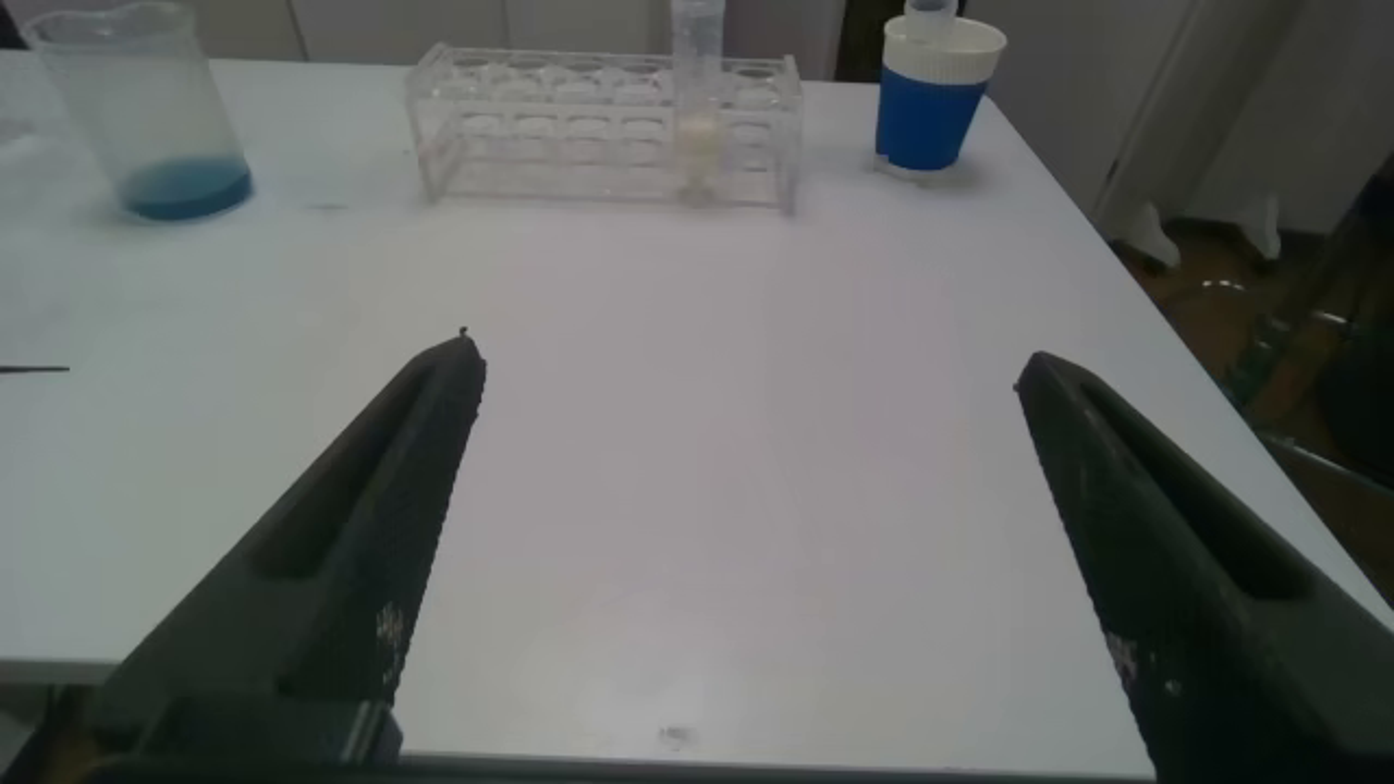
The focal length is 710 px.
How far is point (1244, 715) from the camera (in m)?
0.070
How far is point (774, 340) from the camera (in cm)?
36.1
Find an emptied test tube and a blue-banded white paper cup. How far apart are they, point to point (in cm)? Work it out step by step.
Emptied test tube: pixel (704, 105), depth ≈ 43.5 cm
Blue-banded white paper cup: pixel (942, 57), depth ≈ 43.7 cm
Gap across the image ≈ 15.1 cm
Depth gap = 43.7 − 43.5 = 0.2 cm
Straight-line distance = √(gap across the image² + depth gap²) = √(15.1² + 0.2²) = 15.1 cm
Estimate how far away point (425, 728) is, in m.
0.216
